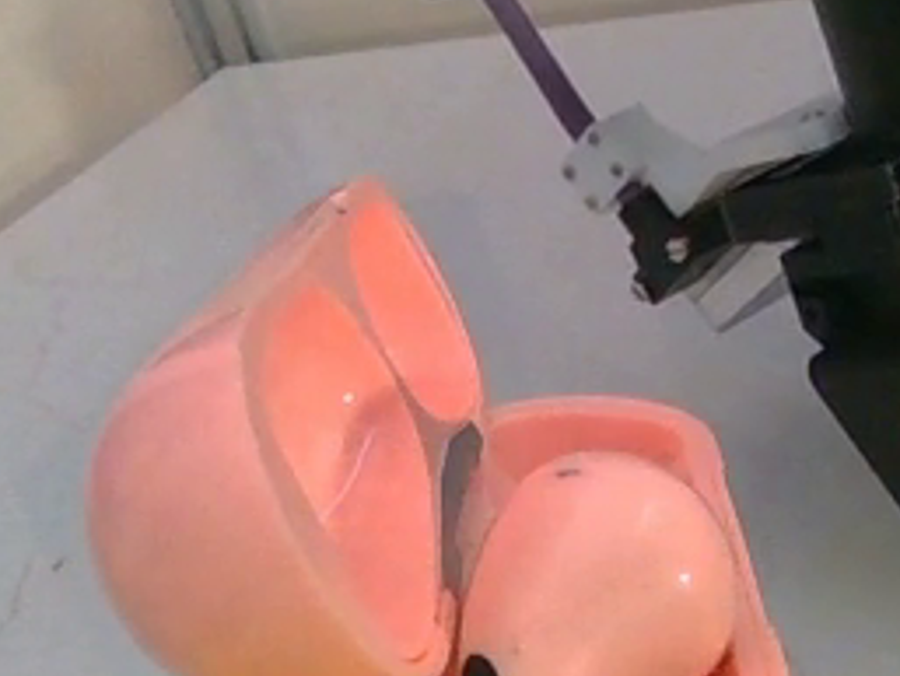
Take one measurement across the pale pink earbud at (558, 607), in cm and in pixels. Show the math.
Actual size ≈ 1.6 cm
Edges: (464, 607), (733, 607)
Apparent size = 733 − 464 = 269 px
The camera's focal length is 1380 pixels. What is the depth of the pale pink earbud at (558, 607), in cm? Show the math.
Depth = focal length × actual size ÷ apparent size = 1380 × 1.6 ÷ 269 = 8.2 cm
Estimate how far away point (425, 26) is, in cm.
80.9
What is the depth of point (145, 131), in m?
0.729
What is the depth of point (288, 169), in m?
0.629
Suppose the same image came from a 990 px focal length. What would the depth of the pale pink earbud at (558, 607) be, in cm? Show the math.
Depth = focal length × actual size ÷ apparent size = 990 × 1.6 ÷ 269 = 5.9 cm
